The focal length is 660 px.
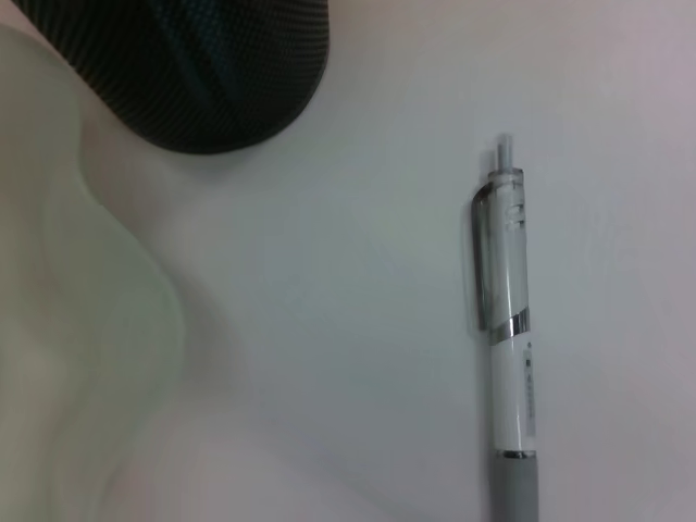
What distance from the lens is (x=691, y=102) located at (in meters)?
0.22

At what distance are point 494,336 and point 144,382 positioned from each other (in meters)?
0.10

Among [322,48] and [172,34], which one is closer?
[172,34]

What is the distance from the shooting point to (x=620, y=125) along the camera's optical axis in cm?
21.9

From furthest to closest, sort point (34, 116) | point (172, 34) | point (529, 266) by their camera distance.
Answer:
1. point (529, 266)
2. point (34, 116)
3. point (172, 34)

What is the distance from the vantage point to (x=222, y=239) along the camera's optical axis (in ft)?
0.70

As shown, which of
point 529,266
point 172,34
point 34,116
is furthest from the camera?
point 529,266

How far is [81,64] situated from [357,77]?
0.299 ft

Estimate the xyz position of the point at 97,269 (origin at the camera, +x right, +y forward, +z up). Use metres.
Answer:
(-0.069, 0.188, -0.001)

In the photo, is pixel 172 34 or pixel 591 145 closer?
pixel 172 34

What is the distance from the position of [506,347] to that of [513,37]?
105 millimetres

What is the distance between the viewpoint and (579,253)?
8.32 inches

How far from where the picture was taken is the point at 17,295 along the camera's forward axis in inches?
8.14

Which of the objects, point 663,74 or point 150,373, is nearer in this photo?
point 150,373

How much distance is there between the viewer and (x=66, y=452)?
0.20 metres

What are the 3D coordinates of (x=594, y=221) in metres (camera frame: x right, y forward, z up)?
(0.081, 0.213, 0.014)

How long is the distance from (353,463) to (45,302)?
0.11 metres

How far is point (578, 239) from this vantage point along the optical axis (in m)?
0.21

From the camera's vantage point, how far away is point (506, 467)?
0.20m

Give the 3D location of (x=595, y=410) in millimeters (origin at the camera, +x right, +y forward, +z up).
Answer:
(77, 203, -45)

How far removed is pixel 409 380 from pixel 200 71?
10.9cm

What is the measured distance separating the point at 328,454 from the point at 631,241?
116 mm

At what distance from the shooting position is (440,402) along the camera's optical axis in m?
0.20
